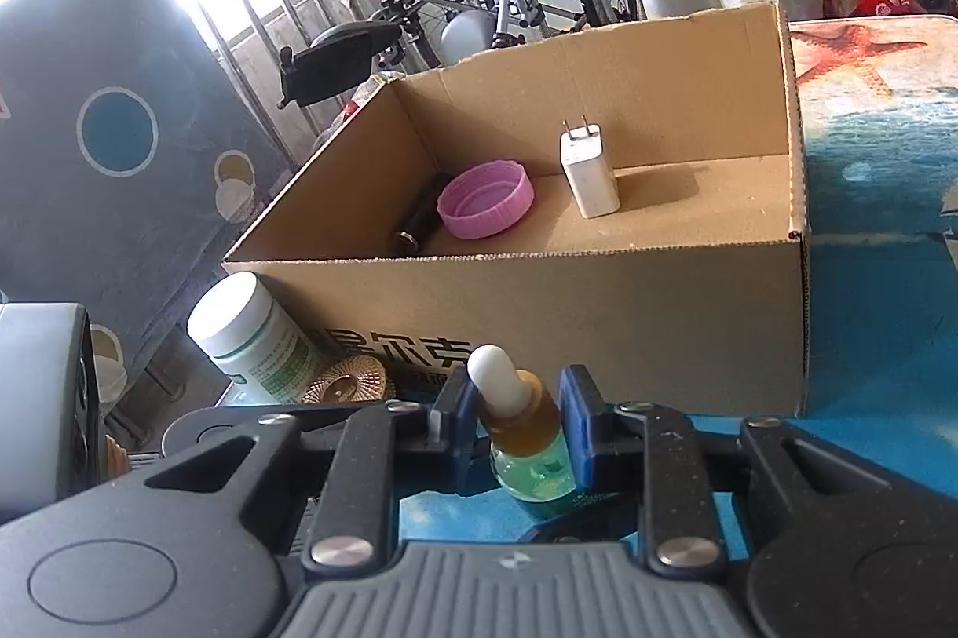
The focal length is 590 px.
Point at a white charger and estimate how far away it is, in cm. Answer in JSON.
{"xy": [588, 167], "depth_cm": 38.7}
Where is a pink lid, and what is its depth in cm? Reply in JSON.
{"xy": [484, 198], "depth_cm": 47.2}
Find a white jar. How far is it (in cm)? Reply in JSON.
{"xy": [249, 336], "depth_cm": 29.6}
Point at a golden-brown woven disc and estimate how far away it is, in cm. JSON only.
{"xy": [349, 379], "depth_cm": 31.6}
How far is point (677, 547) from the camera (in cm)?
5.7
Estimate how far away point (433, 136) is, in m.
0.493
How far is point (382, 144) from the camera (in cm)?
45.9
